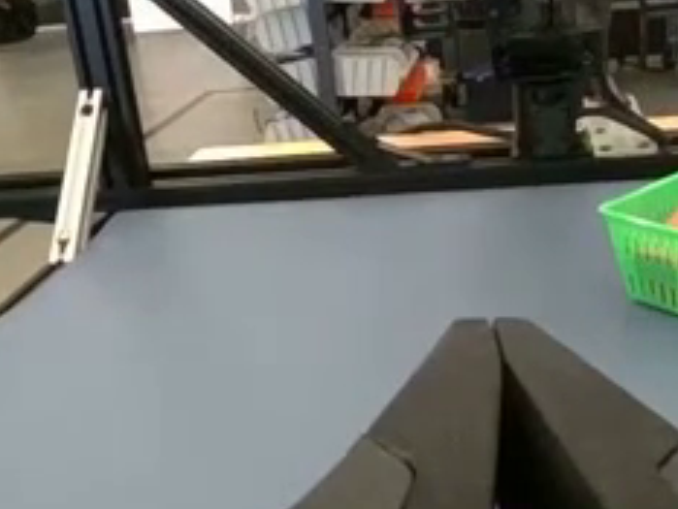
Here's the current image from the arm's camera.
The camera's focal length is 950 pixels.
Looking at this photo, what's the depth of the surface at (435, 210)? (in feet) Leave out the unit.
2.2

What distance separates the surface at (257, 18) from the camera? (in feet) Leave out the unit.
9.0

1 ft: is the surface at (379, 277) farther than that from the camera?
yes

